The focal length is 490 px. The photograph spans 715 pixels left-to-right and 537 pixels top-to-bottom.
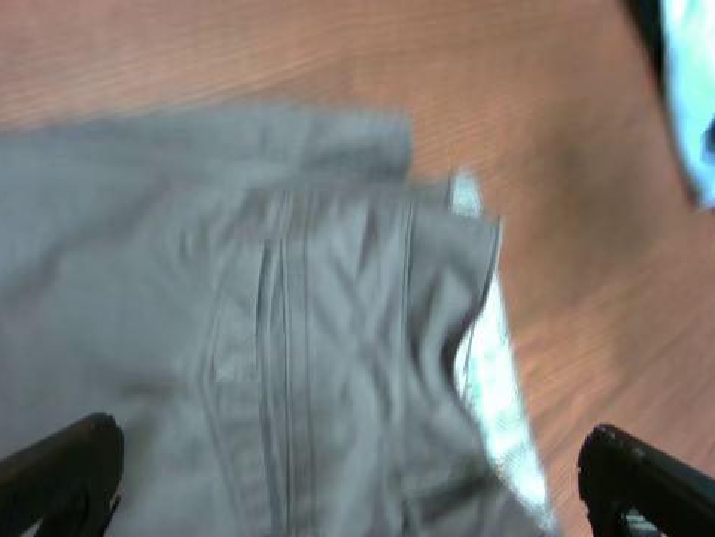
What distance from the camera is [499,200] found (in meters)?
0.35

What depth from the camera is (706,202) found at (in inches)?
17.10

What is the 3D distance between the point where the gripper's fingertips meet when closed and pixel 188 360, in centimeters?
18.0

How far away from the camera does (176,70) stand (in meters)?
0.27

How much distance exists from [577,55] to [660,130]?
4.18 inches

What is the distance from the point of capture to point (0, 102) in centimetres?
23.4

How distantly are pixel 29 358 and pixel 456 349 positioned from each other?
23.8 centimetres

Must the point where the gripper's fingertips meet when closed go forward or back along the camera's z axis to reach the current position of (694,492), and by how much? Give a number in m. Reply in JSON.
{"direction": "back", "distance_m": 0.029}

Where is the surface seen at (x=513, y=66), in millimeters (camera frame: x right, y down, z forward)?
(119, -154, 369)

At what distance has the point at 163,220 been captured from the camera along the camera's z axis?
0.26 metres

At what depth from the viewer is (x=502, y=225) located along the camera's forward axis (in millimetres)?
342

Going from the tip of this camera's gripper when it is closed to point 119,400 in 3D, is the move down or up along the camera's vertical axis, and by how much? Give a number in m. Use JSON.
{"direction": "down", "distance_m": 0.031}

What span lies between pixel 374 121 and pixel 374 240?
79 mm

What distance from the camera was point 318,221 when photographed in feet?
0.95

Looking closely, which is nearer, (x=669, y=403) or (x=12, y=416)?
(x=12, y=416)

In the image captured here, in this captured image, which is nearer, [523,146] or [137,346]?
[137,346]

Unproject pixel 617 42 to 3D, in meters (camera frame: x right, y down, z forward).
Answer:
(0.226, -0.196, 0.419)

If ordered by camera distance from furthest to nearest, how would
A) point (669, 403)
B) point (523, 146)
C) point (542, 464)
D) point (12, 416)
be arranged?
1. point (669, 403)
2. point (523, 146)
3. point (542, 464)
4. point (12, 416)

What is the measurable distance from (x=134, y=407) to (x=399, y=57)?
0.886ft

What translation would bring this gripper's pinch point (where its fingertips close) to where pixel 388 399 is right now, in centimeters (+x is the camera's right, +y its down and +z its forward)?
(2.0, 4.5, 19.8)

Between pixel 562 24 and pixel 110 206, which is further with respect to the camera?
pixel 562 24

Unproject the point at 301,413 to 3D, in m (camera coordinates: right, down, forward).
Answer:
(-0.031, 0.082, 0.271)

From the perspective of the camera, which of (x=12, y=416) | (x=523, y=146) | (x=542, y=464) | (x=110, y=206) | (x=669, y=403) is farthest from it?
(x=669, y=403)

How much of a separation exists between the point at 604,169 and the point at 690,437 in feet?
0.75

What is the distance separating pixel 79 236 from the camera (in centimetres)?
24.0

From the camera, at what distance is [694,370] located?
0.40 meters

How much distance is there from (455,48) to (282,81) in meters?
0.14
